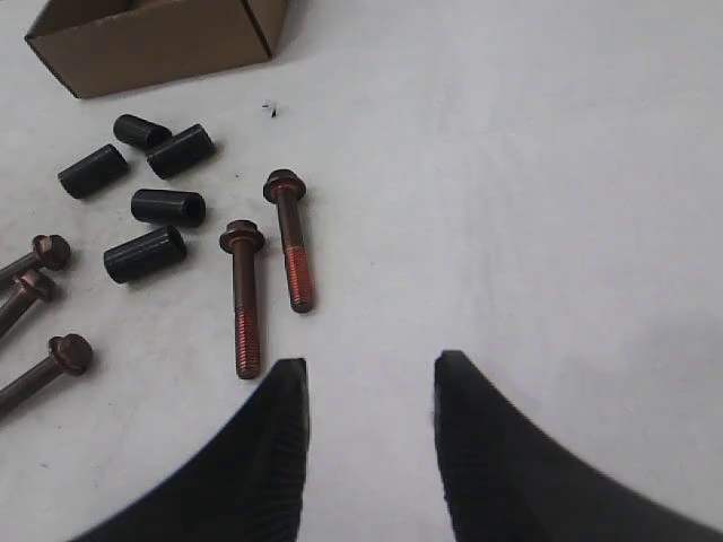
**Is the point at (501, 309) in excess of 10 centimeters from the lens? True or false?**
True.

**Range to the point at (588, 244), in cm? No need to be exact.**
21 centimeters.

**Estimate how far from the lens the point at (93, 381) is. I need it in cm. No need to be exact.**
24 centimeters.

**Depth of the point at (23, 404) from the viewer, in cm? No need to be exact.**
24 centimeters.

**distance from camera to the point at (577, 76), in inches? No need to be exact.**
11 inches.

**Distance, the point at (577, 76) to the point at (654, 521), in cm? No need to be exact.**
24 centimeters.

